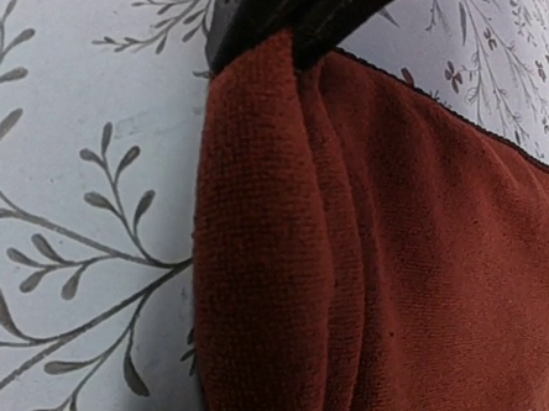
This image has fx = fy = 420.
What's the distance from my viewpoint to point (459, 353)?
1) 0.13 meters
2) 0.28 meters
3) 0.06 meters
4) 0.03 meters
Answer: 1)
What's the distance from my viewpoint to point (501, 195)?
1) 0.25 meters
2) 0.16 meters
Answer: 2)
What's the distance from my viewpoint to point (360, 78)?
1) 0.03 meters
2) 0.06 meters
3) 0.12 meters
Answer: 3)
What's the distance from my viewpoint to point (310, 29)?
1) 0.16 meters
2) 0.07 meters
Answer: 2)
